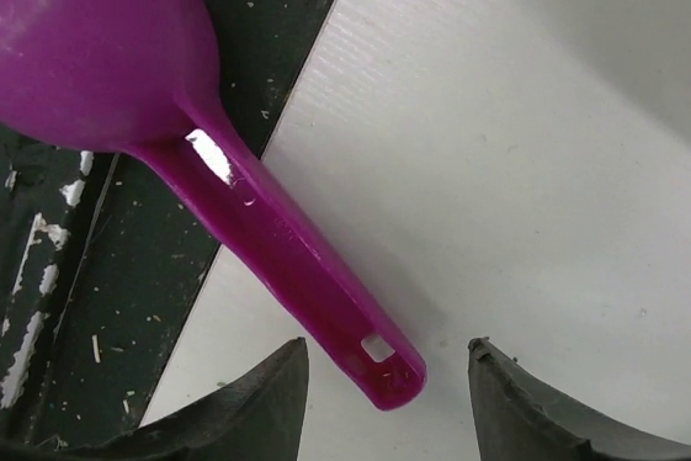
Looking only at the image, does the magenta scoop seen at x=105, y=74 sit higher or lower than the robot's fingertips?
Higher
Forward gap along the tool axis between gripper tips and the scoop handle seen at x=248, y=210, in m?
Around 0.031 metres
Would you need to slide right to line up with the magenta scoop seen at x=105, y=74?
Nope
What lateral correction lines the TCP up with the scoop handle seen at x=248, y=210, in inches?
Left by 1.7 inches
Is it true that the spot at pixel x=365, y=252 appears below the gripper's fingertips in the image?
Nope
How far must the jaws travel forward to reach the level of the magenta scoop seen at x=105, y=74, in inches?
Around 1.0 inches
